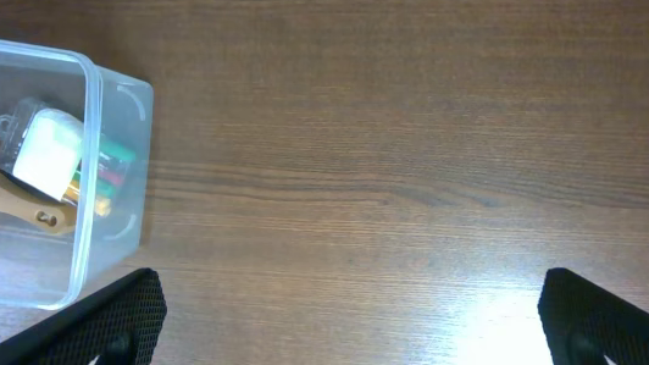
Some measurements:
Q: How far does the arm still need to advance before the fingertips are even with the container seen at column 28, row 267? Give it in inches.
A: Roughly 8.9in ahead of the tips.
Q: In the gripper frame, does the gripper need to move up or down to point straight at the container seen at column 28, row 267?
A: You'd move down.
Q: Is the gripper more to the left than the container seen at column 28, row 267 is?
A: no
